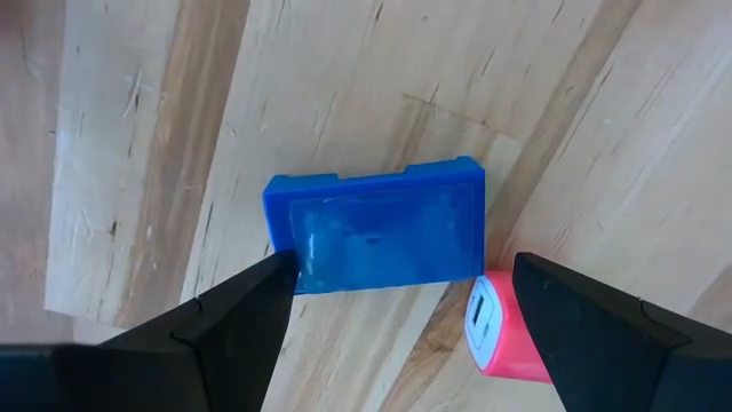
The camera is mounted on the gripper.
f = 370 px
Input: Which side of centre, right or left, is the only one the red charger is present in? Format: JSON
Output: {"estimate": "right"}
Input: If you number the objects in this photo along a horizontal line so that the red charger gets a larger number than the small blue block at 382,230, do you start counting from the left or right? Format: JSON
Output: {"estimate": "left"}
Input: Suppose you tipped the photo onto its side so its top edge faced right. Which of the red charger or the small blue block at 382,230 would sit nearer the left edge? Format: JSON
Output: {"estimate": "the red charger"}
Input: Suppose the image is mirrored top-to-bottom; is the red charger then positioned lower in it than the small blue block at 382,230? Format: JSON
Output: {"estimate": "no"}
